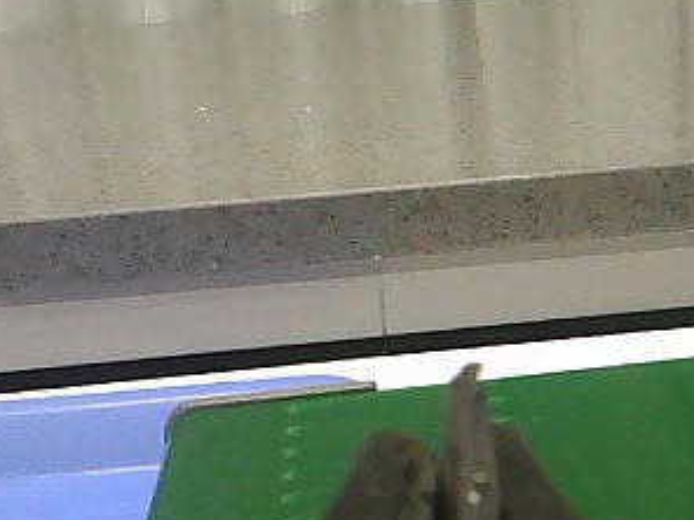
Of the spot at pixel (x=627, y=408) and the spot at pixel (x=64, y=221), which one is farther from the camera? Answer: The spot at pixel (x=64, y=221)
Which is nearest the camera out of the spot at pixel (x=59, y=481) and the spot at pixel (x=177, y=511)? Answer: The spot at pixel (x=177, y=511)
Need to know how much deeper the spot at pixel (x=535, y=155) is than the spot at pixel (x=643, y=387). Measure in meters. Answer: 0.223m
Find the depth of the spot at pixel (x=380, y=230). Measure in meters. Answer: 0.609m
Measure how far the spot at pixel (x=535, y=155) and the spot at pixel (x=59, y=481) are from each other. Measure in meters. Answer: 0.303m
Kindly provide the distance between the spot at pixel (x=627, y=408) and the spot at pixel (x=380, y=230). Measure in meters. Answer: 0.229m
